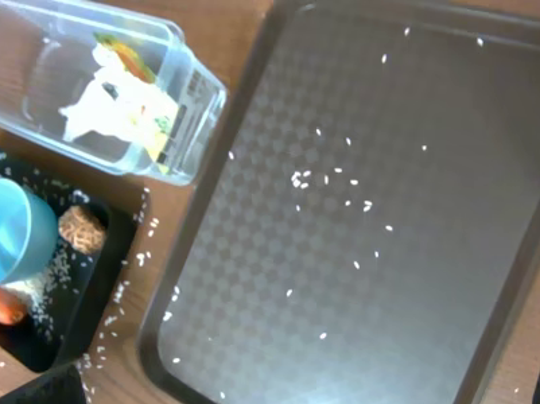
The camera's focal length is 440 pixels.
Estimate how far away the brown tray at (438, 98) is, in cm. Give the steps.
True span: about 30.5 cm
Edge pixels: (206, 159), (525, 289)
Span in pixels = sqrt((525 - 206)^2 + (289 - 159)^2) = 344 px
Distance = focal length * true span / span in pixels = 440 * 30.5 / 344 = 39.0 cm
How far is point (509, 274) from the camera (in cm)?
32.9
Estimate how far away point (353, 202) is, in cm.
37.7
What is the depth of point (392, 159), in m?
0.37
